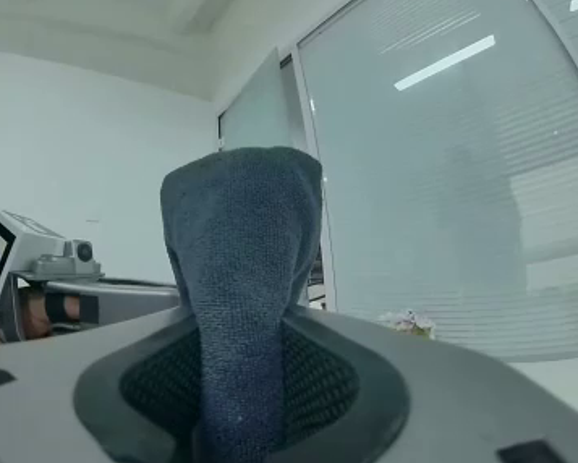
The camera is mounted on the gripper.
Find the distance between the spot at column 426, row 46 and the camera.
=> 724 mm or so.
In terms of depth, which comes first from the camera: the spot at column 65, row 225 or the spot at column 196, row 23?
=> It looks like the spot at column 65, row 225 is nearer.
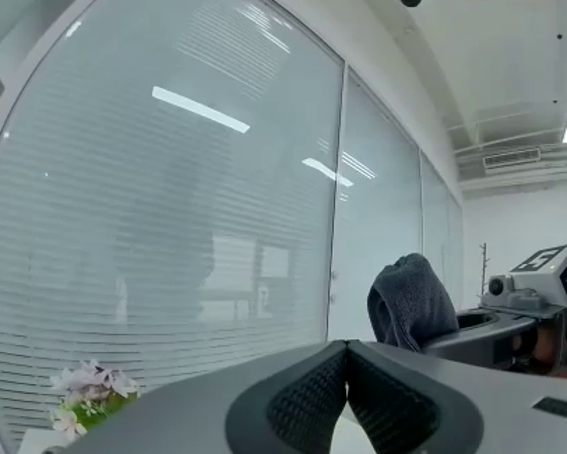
Find the distance between the spot at column 221, row 85 and the camera.
=> 614 mm or so.
In terms of depth, which comes first from the camera: the spot at column 232, row 186 or the spot at column 476, row 206?
=> It looks like the spot at column 232, row 186 is nearer.
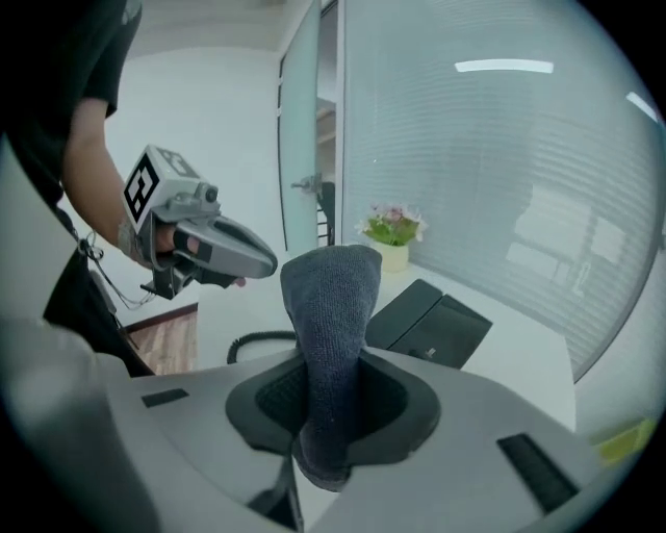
Find the distance between the spot at column 299, row 328 and the camera.
=> 93 mm or so.
In terms of depth, which comes first from the camera: the spot at column 211, row 279 or the spot at column 288, row 242?
=> It looks like the spot at column 211, row 279 is nearer.
